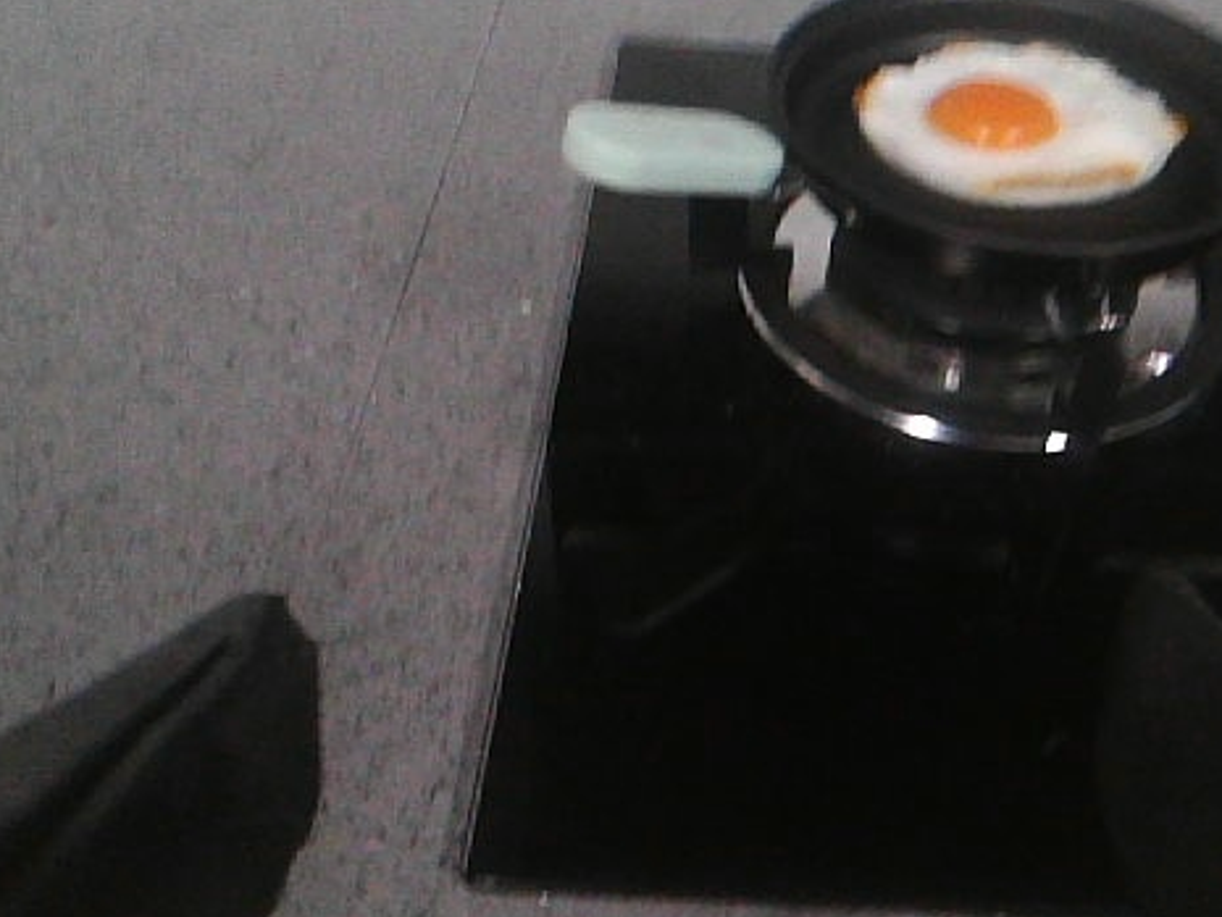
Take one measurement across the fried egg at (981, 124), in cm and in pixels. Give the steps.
True size ≈ 10.7 cm
Edge pixels: (860, 124), (1186, 124)
Size in pixels = 1186 − 860 = 326 px
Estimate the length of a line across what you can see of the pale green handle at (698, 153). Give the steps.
True size ≈ 6.1 cm
Edge pixels: (563, 142), (780, 160)
Size in pixels = √((780 − 563)² + (160 − 142)²) = 218 px
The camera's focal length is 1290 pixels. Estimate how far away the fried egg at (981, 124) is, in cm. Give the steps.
Distance from the camera = focal length × true size ÷ size in pixels = 1290 × 10.7 ÷ 326 = 42.3 cm
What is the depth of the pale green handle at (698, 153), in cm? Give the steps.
Distance from the camera = focal length × true size ÷ size in pixels = 1290 × 6.1 ÷ 218 = 36.1 cm
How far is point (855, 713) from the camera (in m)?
0.342
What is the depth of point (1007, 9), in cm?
45.3
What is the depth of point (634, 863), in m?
0.311
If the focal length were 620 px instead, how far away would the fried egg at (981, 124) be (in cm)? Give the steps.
Distance from the camera = focal length × true size ÷ size in pixels = 620 × 10.7 ÷ 326 = 20.3 cm
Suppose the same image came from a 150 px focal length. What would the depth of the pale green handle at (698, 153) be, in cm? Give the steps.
Distance from the camera = focal length × true size ÷ size in pixels = 150 × 6.1 ÷ 218 = 4.2 cm
